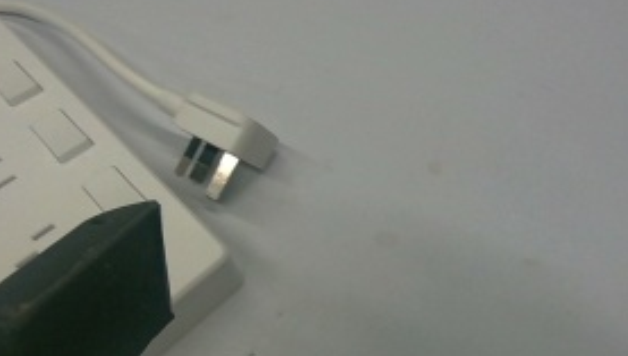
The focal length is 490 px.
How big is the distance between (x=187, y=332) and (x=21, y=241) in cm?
6.7

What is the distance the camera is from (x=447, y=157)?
0.730 feet

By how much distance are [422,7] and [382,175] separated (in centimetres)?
12.2

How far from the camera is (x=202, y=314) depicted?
0.609 feet

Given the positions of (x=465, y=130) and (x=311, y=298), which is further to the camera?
(x=465, y=130)

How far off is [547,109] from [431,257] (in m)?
0.102

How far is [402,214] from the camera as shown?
20.8 centimetres

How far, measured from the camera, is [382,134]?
0.233 metres

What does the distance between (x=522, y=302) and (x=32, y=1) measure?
31.8 centimetres

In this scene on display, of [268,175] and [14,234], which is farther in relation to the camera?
[268,175]

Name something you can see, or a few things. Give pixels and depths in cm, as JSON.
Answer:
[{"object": "plug", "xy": [221, 146], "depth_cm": 19.7}]

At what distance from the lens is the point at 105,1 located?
1.006 feet

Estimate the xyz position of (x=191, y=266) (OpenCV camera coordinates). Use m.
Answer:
(-0.042, 0.031, 0.174)

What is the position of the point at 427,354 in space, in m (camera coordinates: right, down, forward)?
(0.041, 0.064, 0.174)

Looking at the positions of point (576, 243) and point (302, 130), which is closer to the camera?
point (576, 243)

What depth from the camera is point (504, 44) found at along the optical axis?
263 millimetres

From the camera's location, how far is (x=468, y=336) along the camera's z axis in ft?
0.579

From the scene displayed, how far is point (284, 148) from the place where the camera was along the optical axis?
0.233 meters
